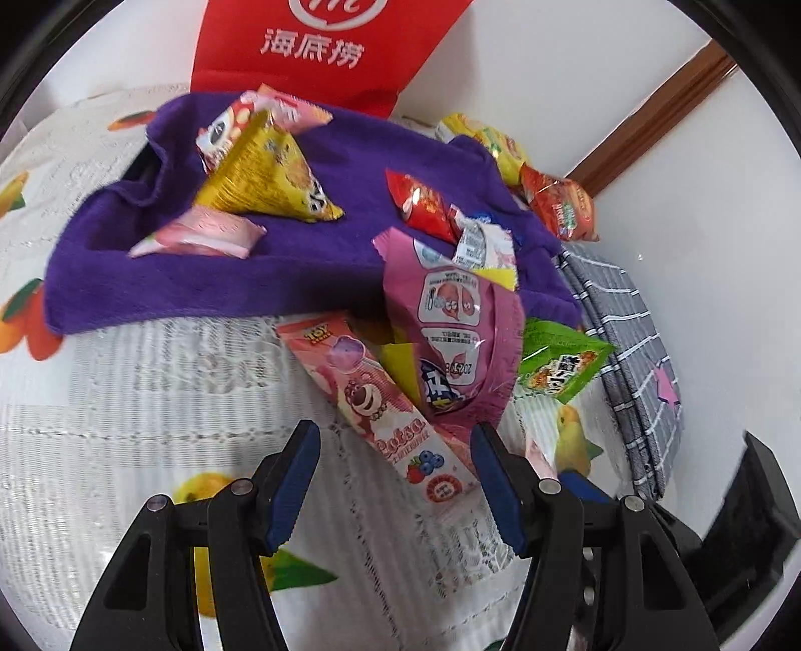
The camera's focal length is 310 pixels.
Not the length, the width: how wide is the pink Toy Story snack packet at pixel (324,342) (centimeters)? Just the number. 2.6
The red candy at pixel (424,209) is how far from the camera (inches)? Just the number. 8.3
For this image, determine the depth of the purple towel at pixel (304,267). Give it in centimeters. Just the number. 12.6
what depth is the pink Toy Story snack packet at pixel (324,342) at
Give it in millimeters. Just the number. 136
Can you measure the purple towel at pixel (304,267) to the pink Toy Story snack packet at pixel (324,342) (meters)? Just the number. 0.034
